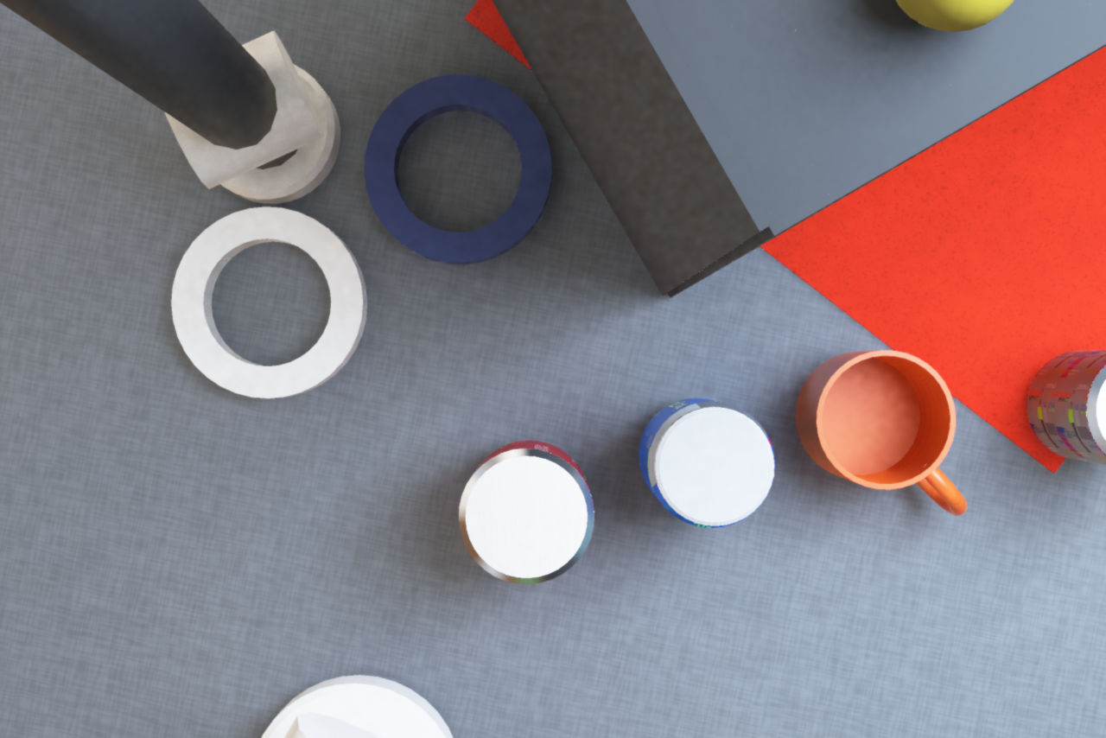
For the mug at <880, 423> and the point at <753, 88>, which is farther from the camera?
Answer: the mug at <880, 423>
What's the distance between the can at <527, 512> and the point at <289, 100>?
Answer: 25.4cm
camera to the can at <527, 512> distance pls
Answer: 90.6cm
At what distance from the camera does the point at <98, 184> appear?
Answer: 101.6cm
Tell me the distance from the viewpoint to the point at <1067, 291>.
Answer: 101.3cm
the point at <839, 85> vs the point at <35, 595>, which is further away
Answer: the point at <35, 595>
what is distance of the point at <289, 100> to the camera
Answer: 88.5cm
